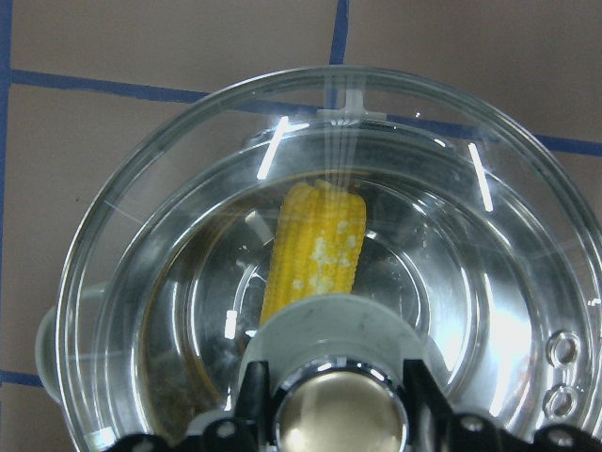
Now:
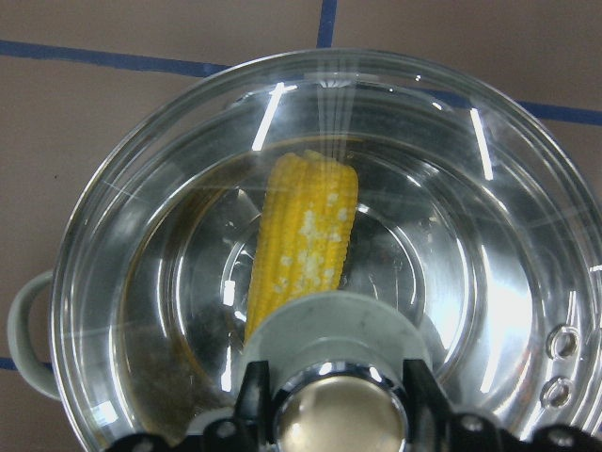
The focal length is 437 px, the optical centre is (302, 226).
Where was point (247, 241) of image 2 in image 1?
[260, 264]
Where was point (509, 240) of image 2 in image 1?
[510, 271]
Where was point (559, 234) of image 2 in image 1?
[557, 263]
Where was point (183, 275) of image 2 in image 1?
[198, 297]
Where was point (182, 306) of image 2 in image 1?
[196, 328]
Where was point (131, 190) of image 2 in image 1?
[158, 218]
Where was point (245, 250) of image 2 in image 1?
[257, 273]
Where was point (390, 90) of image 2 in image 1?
[395, 128]
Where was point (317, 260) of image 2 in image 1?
[327, 284]
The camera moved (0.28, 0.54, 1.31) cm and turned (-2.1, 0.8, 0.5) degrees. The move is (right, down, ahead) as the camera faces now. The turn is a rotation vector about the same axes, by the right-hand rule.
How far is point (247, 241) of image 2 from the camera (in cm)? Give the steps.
Same point in image 1: (260, 264)
Lens distortion: small
With the camera's turn undone = (260, 264) rotated by (2.1, -0.8, -0.5) degrees = (254, 248)
Parallax in x = 254 - 247 = 7 px, too small to triangulate
Depth ≈ 26.4 cm
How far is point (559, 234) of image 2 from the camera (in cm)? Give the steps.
Same point in image 1: (557, 263)
Lens distortion: small
With the camera's turn undone = (557, 263) rotated by (2.1, -0.8, -0.5) degrees = (549, 245)
Parallax in y = 245 - 234 = 11 px
Pixels from centre = 245 - 226 = 19 px
Depth = (focal length · move down - pixels from centre · move ahead) / parallax = (437 · 0.54 - 19 · 1.31) / 11 = (235.98 - 24.89) / 11 = 211.09 / 11 = 19.2 cm
